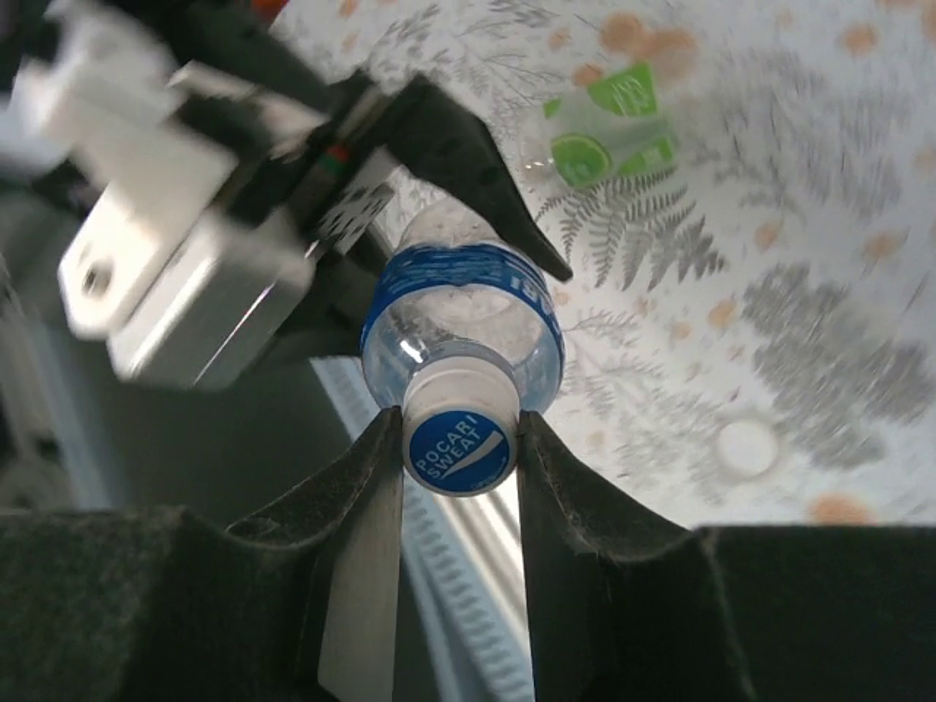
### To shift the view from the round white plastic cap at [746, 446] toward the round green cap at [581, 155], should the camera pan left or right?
Left.

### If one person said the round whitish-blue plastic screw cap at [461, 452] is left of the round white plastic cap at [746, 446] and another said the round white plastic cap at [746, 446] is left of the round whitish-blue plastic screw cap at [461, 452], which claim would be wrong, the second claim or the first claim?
The second claim.

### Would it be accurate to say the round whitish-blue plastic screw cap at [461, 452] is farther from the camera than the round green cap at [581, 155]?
No.

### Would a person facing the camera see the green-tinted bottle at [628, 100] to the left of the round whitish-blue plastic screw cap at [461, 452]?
Yes.

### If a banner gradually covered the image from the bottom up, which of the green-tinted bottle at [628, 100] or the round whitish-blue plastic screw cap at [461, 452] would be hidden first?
The round whitish-blue plastic screw cap.

